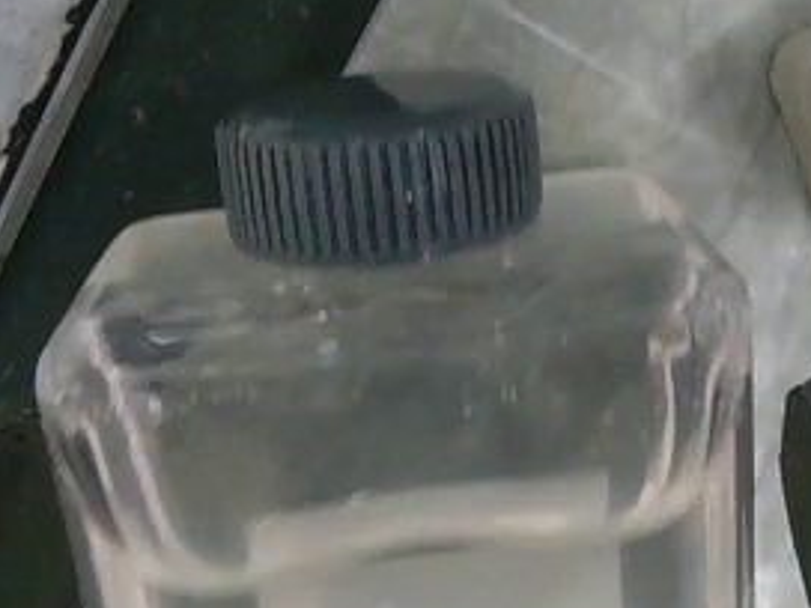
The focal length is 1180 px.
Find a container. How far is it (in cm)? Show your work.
Location: (401, 418)
Edge pixels: (73, 524), (749, 524)
Size in the image = 749 - 73 = 676 px
Real size ≈ 7.3 cm
Depth = focal length · real size / size in the image = 1180 · 7.3 / 676 = 12.7 cm
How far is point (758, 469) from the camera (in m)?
0.18
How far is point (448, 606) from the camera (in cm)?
12.4
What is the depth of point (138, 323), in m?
0.12
